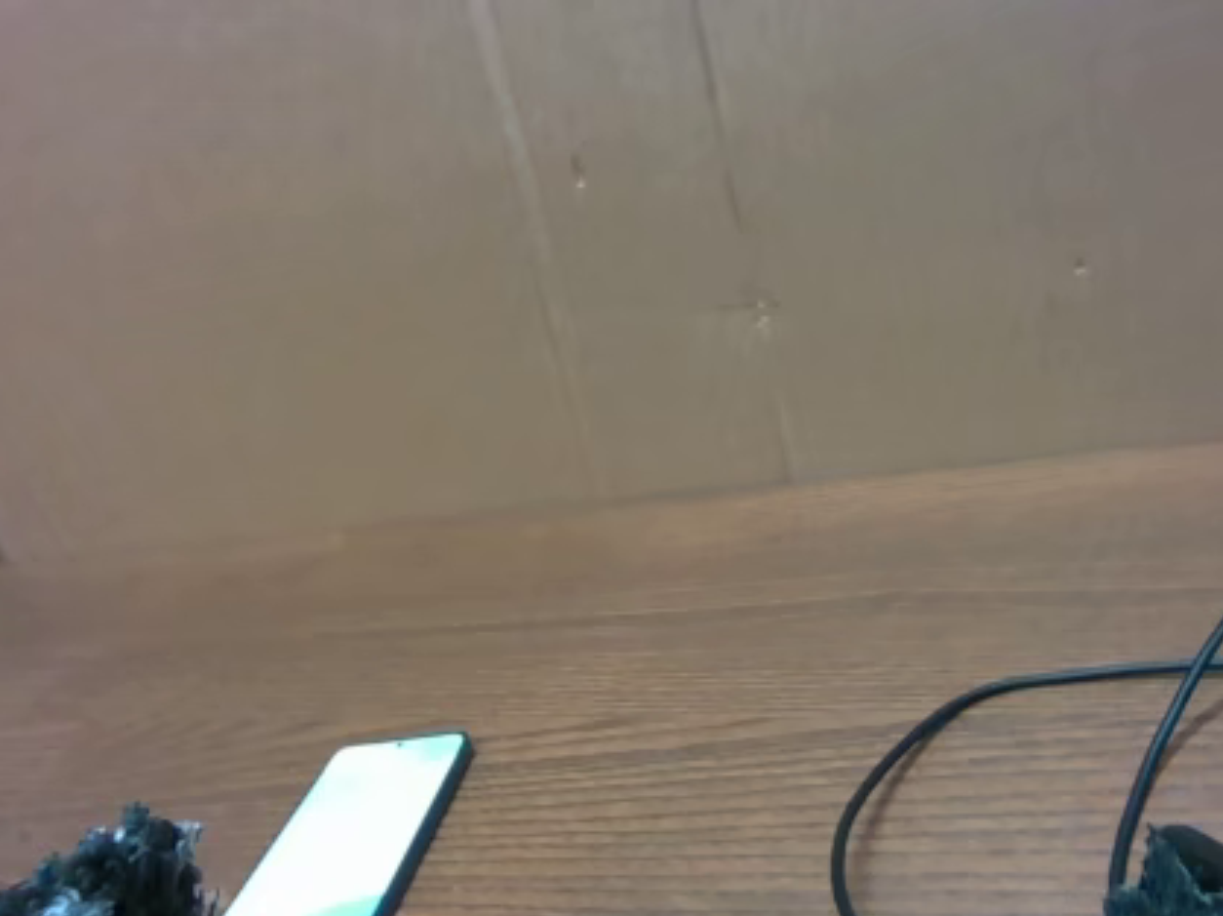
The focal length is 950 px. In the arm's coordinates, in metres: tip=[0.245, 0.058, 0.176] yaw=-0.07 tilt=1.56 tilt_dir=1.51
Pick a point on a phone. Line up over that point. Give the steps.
Phone: pixel (320, 896)
Going straight down, the gripper lands: below the image
Gap right in the image ~ -0.196 m
Gap up in the image ~ 0.209 m
Image right, in the arm's axes = (cos(yaw), sin(yaw)) = (cos(-0.07), sin(-0.07)) = (0.998, -0.070)
Image up, in the arm's axes = (-sin(yaw), cos(yaw)) = (0.070, 0.998)
Move = gap right * image right + gap up * image up = -0.196 * (0.998, -0.070) + 0.209 * (0.070, 0.998) = (-0.181, 0.222) m
Goal = tip + move = (0.245, 0.058) + (-0.181, 0.222) = (0.064, 0.280) m
Distance to move = sqrt((-0.181)**2 + 0.222**2) = 0.286 m
Lined up before the move (within 0.02 m)? 0.286 >= 0.02, so no
